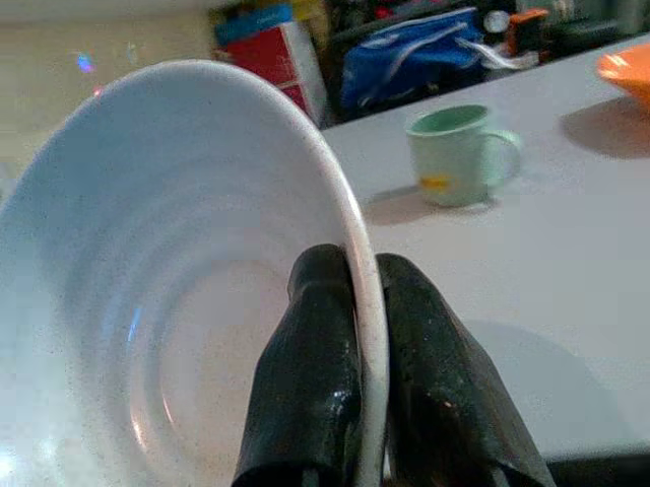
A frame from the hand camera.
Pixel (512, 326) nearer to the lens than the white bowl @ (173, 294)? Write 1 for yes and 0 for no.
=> 0
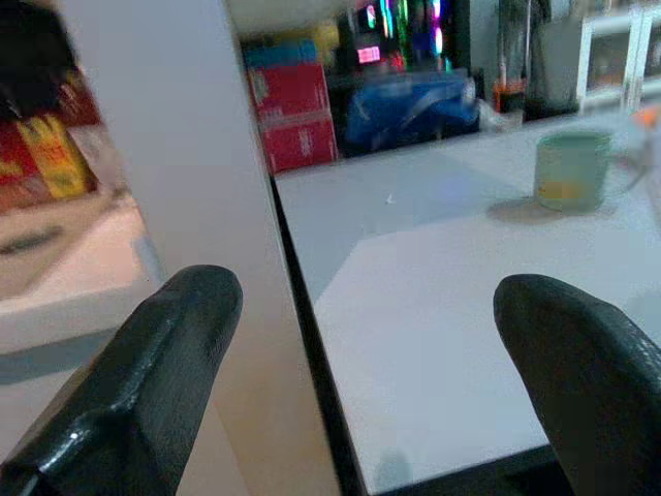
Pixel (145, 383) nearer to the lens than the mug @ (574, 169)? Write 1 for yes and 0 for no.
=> 1
